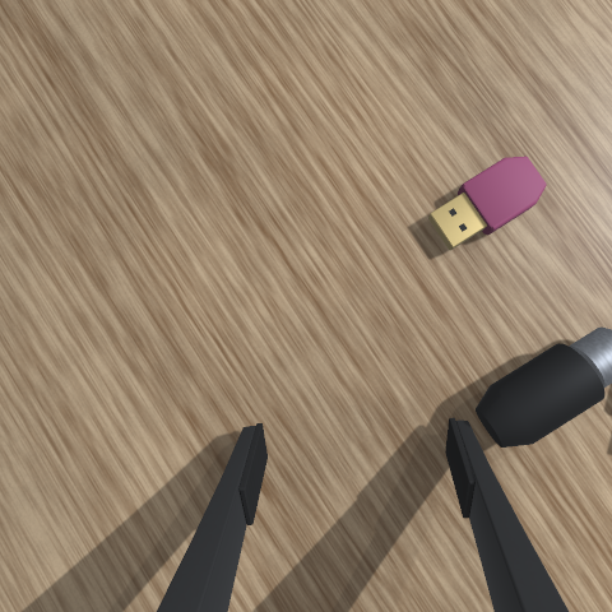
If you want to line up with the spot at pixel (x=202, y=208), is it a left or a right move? left
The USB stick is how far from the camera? about 11.7 cm
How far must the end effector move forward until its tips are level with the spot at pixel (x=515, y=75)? about 6.2 cm
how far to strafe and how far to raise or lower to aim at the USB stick right 3.9 cm / up 5.8 cm
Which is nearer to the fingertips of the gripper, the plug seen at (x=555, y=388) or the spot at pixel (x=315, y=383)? the spot at pixel (x=315, y=383)
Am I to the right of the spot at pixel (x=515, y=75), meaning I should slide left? nope
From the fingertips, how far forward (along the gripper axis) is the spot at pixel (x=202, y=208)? about 4.1 cm
